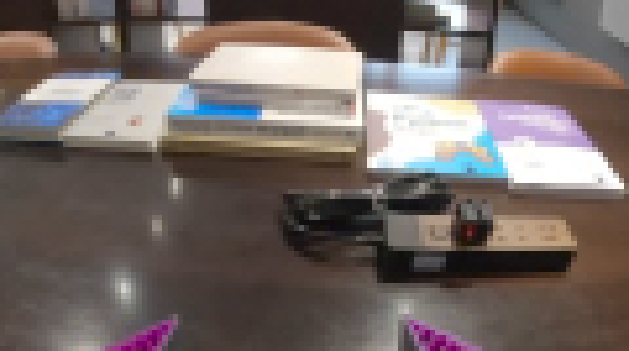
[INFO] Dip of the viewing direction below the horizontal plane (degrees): 33 degrees
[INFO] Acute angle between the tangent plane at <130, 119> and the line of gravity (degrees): 88 degrees
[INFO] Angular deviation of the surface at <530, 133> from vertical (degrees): 89 degrees
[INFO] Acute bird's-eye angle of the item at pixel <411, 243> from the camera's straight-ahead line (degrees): 90 degrees
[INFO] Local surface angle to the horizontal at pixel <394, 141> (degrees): 1 degree
